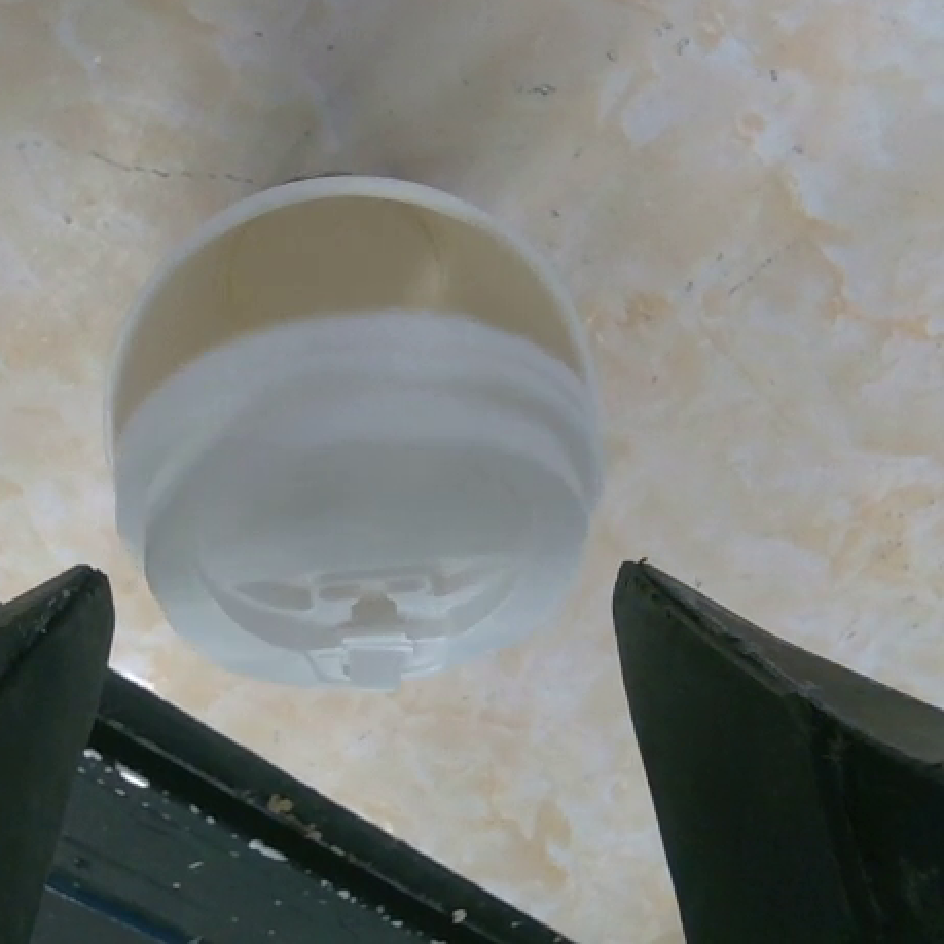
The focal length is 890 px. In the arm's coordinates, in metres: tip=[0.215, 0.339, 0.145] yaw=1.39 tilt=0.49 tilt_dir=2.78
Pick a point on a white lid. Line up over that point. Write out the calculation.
White lid: pixel (356, 461)
Where the gripper would land: (359, 566)
Error right in the image ≈ -0.001 m
Error up in the image ≈ 0.021 m
Image right, in the arm's axes = (cos(yaw), sin(yaw)) = (cos(1.39), sin(1.39)) = (0.180, 0.984)
Image up, in the arm's axes = (-sin(yaw), cos(yaw)) = (-0.984, 0.180)
Move = error right × image right + error up × image up = -0.001 × (0.180, 0.984) + 0.021 × (-0.984, 0.180) = (-0.021, 0.003) m
New position = tip + move = (0.215, 0.339) + (-0.021, 0.003) = (0.194, 0.342) m
Length of the move = √((-0.021)² + 0.003²) = 0.021 m
Lined up before moving (within 0.02 m)? 0.021 ≥ 0.02, so no
